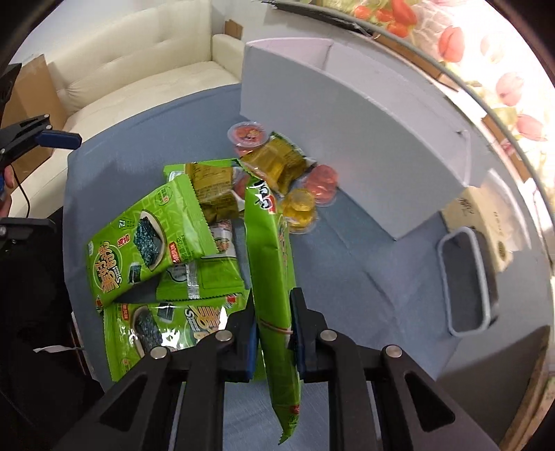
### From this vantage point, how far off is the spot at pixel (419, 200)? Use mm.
171 millimetres

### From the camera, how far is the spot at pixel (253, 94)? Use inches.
9.2 inches

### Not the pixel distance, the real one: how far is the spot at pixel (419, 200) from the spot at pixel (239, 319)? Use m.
0.192 metres

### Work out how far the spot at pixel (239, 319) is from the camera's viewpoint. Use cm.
8.7 centimetres

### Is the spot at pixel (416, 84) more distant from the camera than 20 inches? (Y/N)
N

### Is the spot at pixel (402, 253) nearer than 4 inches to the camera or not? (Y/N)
N

